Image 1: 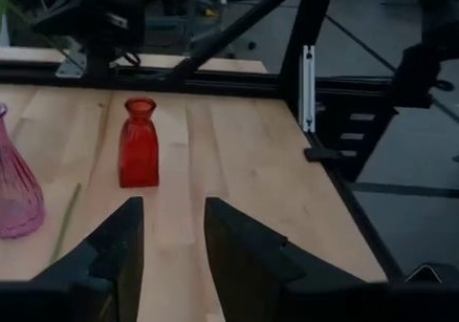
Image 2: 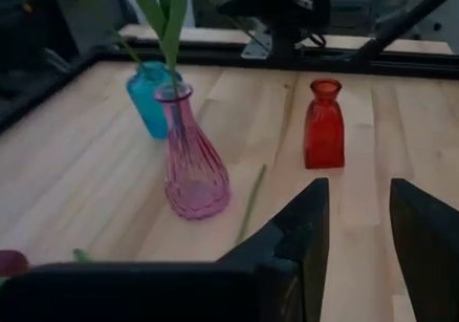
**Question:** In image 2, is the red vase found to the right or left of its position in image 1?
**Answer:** right

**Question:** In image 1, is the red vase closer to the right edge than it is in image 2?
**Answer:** no

